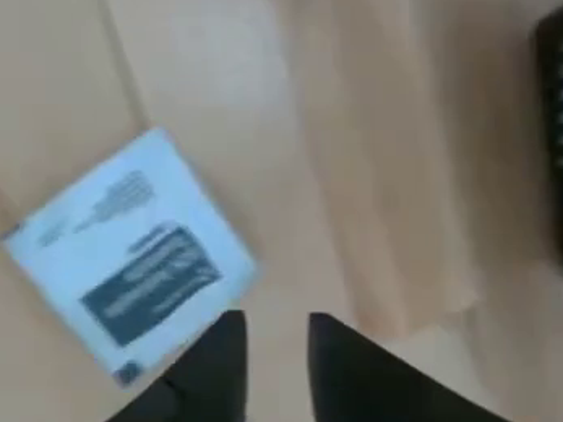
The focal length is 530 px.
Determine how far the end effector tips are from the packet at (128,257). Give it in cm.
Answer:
about 6.0 cm
